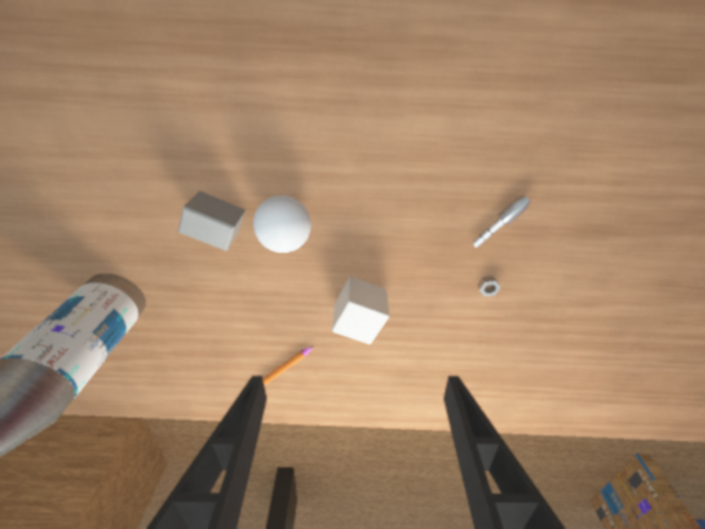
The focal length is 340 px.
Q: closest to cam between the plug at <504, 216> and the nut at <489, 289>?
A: plug
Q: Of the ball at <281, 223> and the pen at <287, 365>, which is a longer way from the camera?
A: pen
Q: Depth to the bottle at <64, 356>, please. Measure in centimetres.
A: 25
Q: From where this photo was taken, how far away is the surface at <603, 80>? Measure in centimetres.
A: 22
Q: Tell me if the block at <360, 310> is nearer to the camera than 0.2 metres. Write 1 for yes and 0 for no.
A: 0
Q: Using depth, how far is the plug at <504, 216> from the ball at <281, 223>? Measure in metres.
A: 0.17
